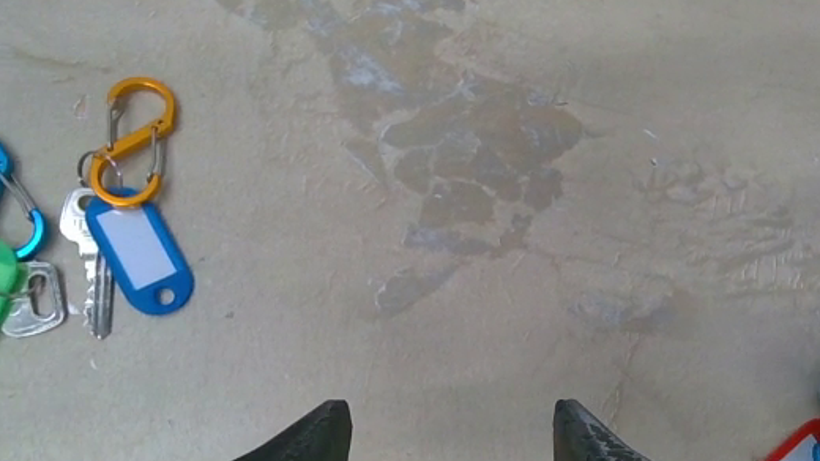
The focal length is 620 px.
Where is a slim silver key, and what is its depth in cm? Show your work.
Position in the image: (74, 229)
Opposite edges: (72, 193), (105, 335)
Size in the image = √((105 − 72)² + (335 − 193)²) = 146 px
Physical size ≈ 5.1 cm
Distance from the camera = focal length × physical size / size in the image = 620 × 5.1 / 146 = 21.7 cm
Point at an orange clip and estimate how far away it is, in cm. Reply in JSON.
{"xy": [149, 134], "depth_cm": 21.9}
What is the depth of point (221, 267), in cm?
22.0
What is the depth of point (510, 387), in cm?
23.3
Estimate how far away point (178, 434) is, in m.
0.207
